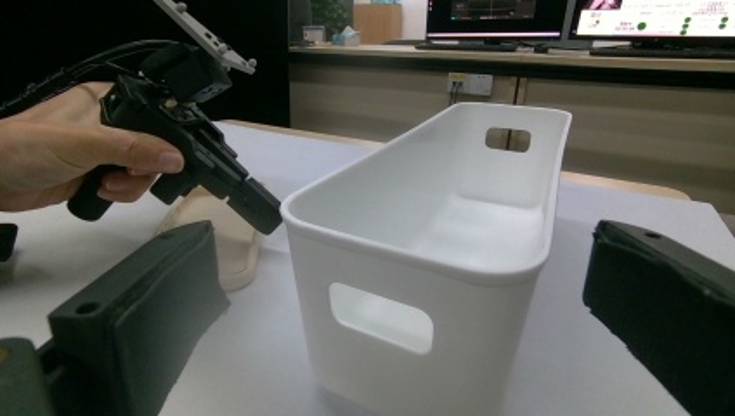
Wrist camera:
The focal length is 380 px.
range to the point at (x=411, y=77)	156.7cm.
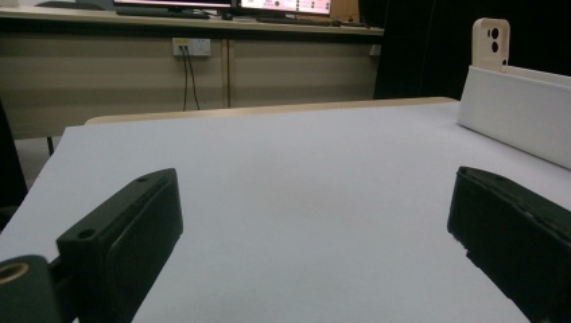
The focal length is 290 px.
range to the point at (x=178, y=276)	19.0cm.
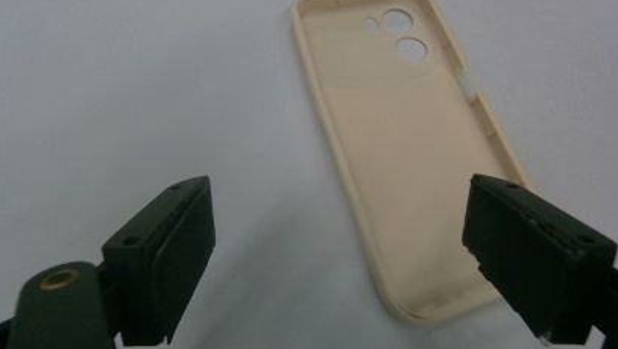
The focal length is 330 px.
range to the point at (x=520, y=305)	7.7cm.
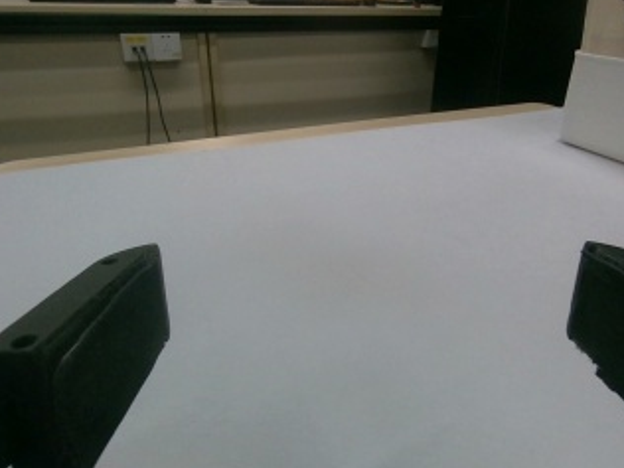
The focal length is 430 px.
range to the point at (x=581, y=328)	8.9cm.
